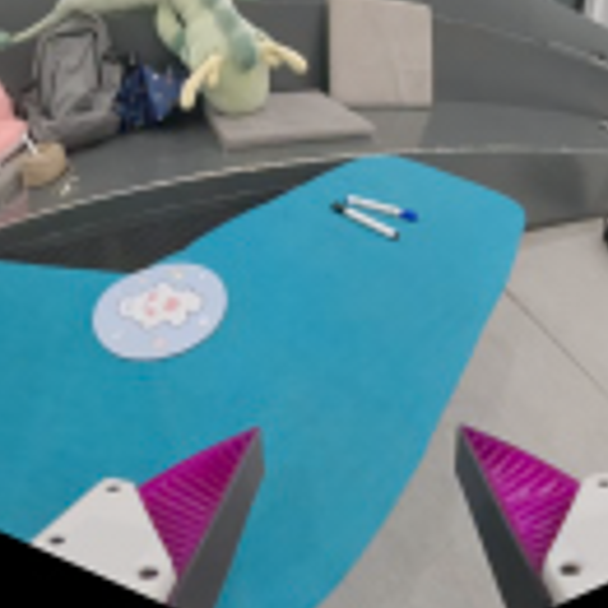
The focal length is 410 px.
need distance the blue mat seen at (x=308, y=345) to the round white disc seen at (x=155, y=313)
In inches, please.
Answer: 8.5 inches
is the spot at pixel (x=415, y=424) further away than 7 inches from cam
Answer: Yes
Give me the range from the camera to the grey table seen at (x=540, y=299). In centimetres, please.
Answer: 128.4 centimetres
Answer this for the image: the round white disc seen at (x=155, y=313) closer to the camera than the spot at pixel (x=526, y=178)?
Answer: Yes
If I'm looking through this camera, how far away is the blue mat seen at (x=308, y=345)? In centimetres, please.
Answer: 50.6 centimetres
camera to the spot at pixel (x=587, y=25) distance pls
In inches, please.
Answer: 82.2 inches
